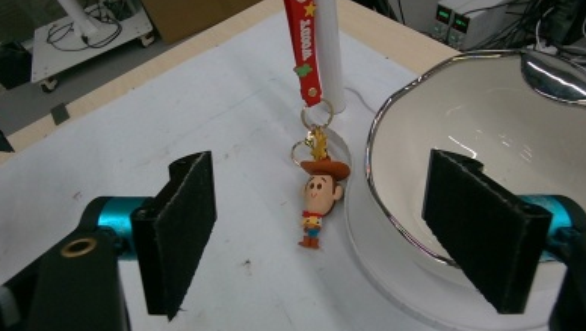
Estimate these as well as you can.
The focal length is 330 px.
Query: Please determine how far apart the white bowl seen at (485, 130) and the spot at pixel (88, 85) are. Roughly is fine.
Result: about 1945 mm
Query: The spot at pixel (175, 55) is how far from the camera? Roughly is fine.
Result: about 493 mm
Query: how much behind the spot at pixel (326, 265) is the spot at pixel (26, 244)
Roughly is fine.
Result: about 65 mm
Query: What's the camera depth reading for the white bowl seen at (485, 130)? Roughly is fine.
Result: about 219 mm
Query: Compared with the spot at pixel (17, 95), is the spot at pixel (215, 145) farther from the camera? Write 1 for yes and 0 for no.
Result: 0
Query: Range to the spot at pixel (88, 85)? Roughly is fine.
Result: about 1690 mm
